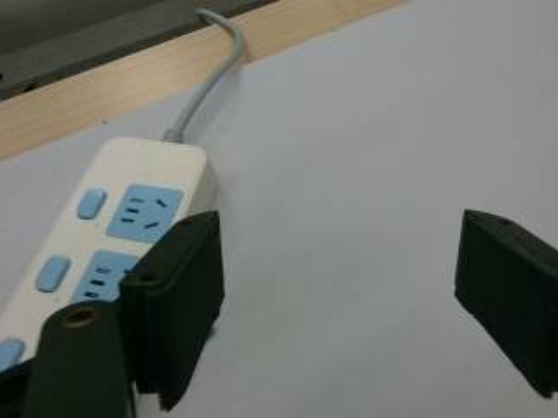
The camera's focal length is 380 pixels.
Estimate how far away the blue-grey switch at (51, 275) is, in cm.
18.5
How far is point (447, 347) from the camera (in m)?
0.193
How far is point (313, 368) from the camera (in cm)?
19.0
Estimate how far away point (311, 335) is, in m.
0.198
